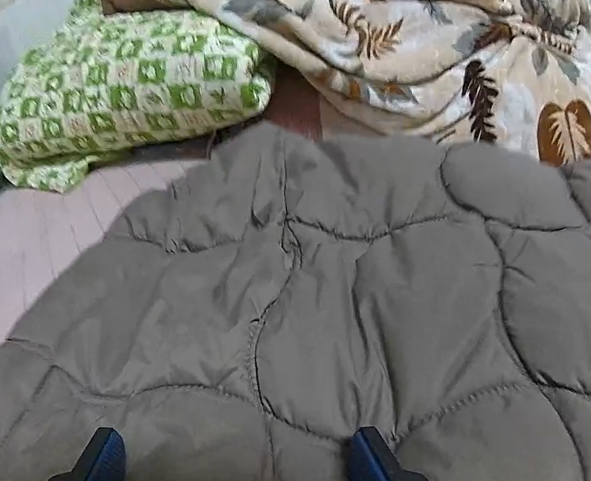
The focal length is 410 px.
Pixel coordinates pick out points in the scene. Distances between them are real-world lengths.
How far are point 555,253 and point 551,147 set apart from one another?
1.551 ft

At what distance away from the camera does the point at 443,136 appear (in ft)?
1.802

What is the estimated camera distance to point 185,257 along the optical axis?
186mm

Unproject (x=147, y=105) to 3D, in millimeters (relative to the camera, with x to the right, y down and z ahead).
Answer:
(-195, -194, 527)

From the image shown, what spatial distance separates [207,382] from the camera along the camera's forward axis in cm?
12.0

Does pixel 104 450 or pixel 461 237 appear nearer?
pixel 104 450

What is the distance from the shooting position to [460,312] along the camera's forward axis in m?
0.127

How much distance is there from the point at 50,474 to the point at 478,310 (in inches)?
5.83

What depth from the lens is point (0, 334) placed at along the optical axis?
285 mm

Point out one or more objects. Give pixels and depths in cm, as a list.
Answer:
- green-and-white patterned pillow (119, 86): 51.8 cm
- crumpled leaf-print blanket (475, 45): 52.3 cm
- large grey quilted garment (375, 294): 13.8 cm

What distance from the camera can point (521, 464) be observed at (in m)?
0.082

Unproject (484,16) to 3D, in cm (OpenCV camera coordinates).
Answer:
(31.3, -37.7, 55.3)

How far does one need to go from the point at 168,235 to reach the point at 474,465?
17.7 cm

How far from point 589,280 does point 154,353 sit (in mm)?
170

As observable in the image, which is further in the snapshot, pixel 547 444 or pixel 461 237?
pixel 461 237

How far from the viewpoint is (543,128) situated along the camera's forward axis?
1.680 feet

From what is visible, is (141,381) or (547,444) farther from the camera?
(141,381)

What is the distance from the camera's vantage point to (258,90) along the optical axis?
0.534m
